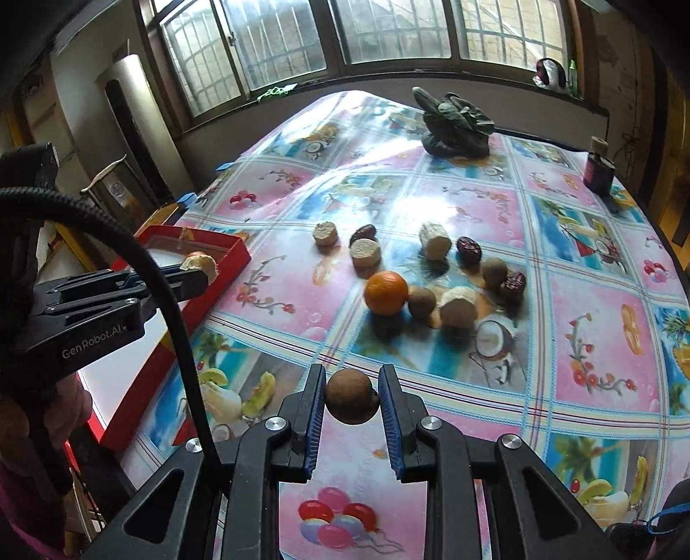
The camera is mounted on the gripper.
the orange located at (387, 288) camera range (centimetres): 18.3
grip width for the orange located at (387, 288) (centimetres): 3.1
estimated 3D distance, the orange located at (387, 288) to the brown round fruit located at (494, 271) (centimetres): 9.0
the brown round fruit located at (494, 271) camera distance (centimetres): 18.5
